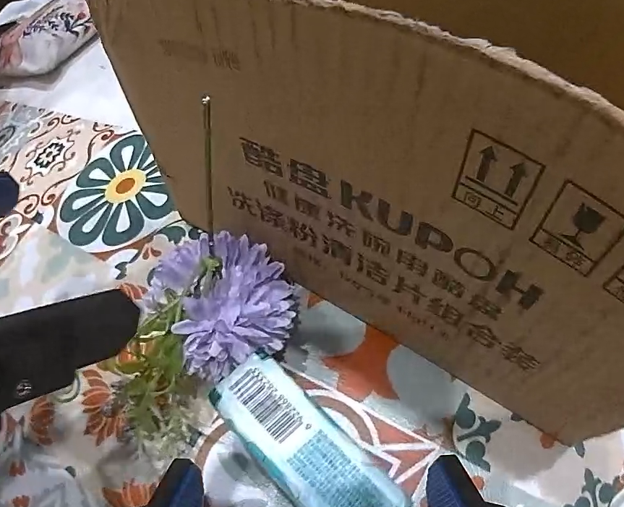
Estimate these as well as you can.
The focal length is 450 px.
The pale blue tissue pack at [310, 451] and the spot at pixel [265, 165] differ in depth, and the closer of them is the pale blue tissue pack at [310, 451].
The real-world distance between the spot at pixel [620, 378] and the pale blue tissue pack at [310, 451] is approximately 99 mm.
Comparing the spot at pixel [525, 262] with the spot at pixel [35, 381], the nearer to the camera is the spot at pixel [35, 381].
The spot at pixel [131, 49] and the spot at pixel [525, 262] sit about 139 mm from each other.
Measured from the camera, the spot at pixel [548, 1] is 163 mm away.
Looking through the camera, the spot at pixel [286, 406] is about 133 mm away.
